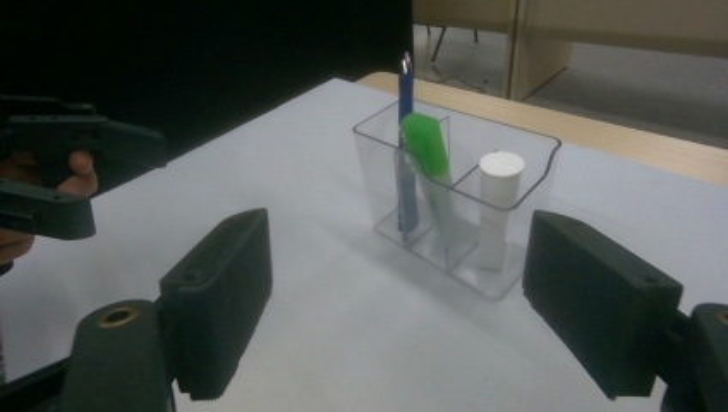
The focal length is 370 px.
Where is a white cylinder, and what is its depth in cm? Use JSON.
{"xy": [502, 165], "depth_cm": 22.8}
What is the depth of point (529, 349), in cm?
23.2
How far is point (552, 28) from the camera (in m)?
1.480
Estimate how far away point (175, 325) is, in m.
0.062
